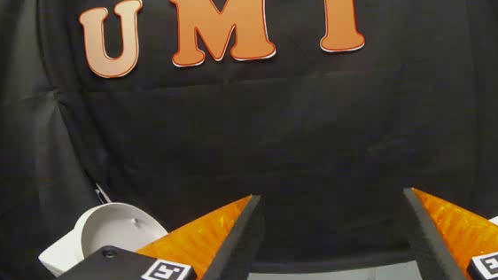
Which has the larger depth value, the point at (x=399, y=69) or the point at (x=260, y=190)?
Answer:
The point at (x=260, y=190)
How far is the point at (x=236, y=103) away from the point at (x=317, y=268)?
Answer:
93.5 cm
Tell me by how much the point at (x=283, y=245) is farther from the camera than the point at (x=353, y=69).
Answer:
26.7 cm
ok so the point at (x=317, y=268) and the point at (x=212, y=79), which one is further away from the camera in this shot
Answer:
The point at (x=317, y=268)
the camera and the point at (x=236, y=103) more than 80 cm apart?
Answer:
Yes
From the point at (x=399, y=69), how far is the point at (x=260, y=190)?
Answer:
77.1 cm
